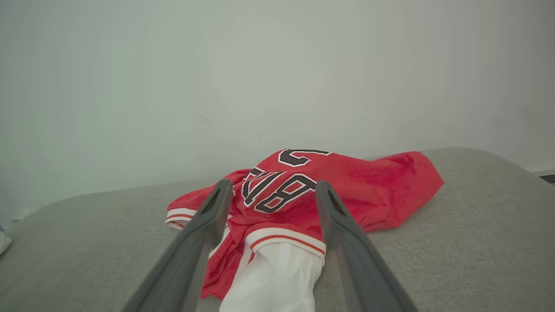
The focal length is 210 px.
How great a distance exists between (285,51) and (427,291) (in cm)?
54.1

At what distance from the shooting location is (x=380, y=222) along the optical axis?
0.779 ft

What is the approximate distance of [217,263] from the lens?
0.649 ft

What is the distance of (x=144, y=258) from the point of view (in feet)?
0.87

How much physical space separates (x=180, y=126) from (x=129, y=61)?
8.54 inches

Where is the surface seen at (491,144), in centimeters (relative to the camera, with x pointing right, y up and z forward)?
(66.1, 3.8, 62.2)

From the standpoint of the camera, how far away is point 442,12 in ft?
1.55

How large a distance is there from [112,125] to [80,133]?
13.2cm

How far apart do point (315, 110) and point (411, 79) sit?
0.26 m

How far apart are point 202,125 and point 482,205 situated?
64.6cm

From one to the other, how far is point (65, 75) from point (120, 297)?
0.71m

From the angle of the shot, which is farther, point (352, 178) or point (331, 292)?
point (352, 178)

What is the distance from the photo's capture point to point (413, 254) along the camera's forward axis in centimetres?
21.2

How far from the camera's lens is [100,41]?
0.56m

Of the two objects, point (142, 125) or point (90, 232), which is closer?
point (90, 232)

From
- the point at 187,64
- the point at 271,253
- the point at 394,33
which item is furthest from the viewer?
the point at 187,64

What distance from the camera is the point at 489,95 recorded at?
55.1 centimetres

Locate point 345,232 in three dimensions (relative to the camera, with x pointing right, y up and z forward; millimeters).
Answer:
(26, -28, 79)

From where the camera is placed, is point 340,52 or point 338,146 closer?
point 340,52

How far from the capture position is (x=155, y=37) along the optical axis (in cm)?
54.7

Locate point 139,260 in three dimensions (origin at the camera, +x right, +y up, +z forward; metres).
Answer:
(-0.168, -0.130, 0.263)

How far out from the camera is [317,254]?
19.5 cm

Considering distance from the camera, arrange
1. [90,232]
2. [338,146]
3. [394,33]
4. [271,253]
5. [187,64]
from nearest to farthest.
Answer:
[271,253] < [90,232] < [394,33] < [187,64] < [338,146]
